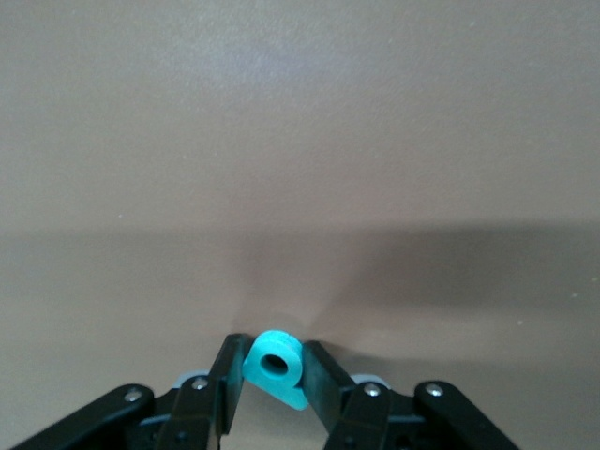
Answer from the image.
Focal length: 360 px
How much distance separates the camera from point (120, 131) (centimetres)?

15.0 centimetres

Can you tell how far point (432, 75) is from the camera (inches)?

4.8 inches

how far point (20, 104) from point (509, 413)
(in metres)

0.240 metres

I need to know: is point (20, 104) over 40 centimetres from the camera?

No

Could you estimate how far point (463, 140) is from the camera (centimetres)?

12.5 centimetres

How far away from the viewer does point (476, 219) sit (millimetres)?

129 millimetres

